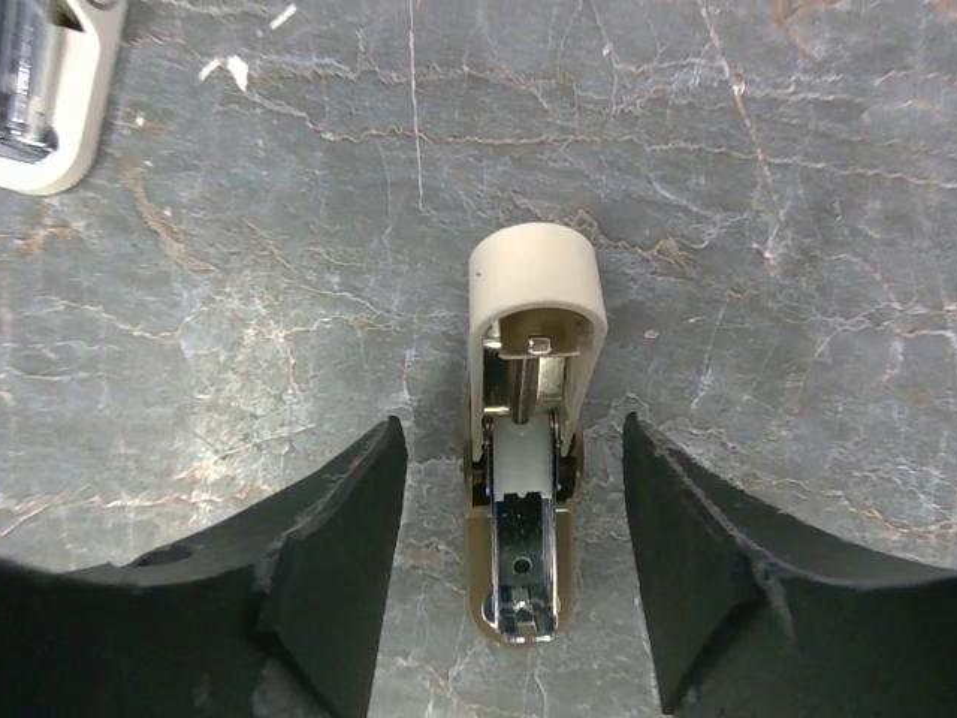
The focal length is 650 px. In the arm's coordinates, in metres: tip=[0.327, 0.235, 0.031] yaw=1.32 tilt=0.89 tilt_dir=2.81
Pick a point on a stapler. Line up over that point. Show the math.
Stapler: pixel (539, 314)
Where the gripper would land: (513, 433)
Error right in the image ≈ 0.000 m
Error up in the image ≈ 0.024 m
Image right, in the arm's axes = (cos(yaw), sin(yaw)) = (cos(1.32), sin(1.32)) = (0.248, 0.969)
Image up, in the arm's axes = (-sin(yaw), cos(yaw)) = (-0.969, 0.248)
Move = error right · image right + error up · image up = 0.000 · (0.248, 0.969) + 0.024 · (-0.969, 0.248) = (-0.023, 0.006) m
Target = tip + move = (0.327, 0.235) + (-0.023, 0.006) = (0.304, 0.241) m
Length of the move = √((-0.023)² + 0.006²) = 0.024 m
Lined up before the move (within 0.02 m)? 0.024 ≥ 0.02, so no
